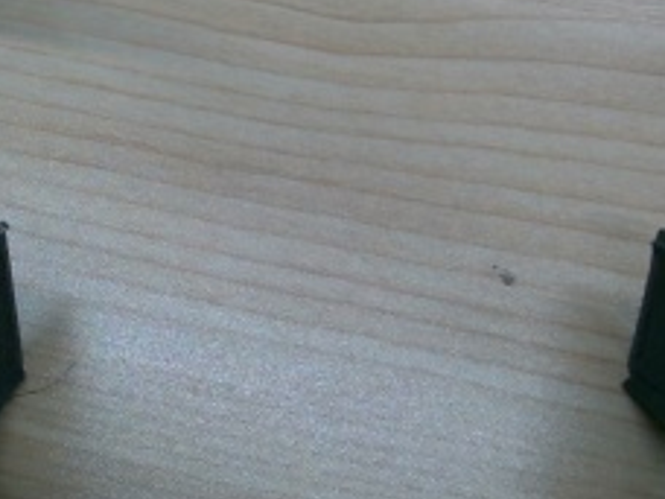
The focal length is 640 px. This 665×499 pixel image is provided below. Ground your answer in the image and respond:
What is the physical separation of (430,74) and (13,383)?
8.9cm

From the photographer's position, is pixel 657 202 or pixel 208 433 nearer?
pixel 208 433

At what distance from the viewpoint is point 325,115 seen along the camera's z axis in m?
0.12

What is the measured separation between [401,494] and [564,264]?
4.5cm

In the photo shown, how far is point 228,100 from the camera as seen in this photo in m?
0.12

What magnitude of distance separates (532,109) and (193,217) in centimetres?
6.5

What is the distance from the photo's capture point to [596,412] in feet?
0.32

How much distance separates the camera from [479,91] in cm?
12.0

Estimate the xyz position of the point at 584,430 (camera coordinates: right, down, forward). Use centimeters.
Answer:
(3.6, 2.6, 9.7)

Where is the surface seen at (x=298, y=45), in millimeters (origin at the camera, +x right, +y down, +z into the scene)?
(-7, -40, 121)

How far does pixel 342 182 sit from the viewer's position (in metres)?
0.11

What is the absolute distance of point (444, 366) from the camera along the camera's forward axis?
0.10m

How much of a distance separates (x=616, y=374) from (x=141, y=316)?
7.3 centimetres

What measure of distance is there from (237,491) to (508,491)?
38 mm

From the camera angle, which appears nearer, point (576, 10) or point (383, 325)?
point (383, 325)

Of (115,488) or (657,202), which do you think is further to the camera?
(657,202)

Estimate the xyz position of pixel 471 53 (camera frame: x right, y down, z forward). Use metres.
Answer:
(0.026, -0.038, 0.124)

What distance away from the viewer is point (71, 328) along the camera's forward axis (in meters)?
0.10

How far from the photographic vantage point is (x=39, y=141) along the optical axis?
108 millimetres

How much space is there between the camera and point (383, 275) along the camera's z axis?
104mm

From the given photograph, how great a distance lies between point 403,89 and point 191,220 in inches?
1.85
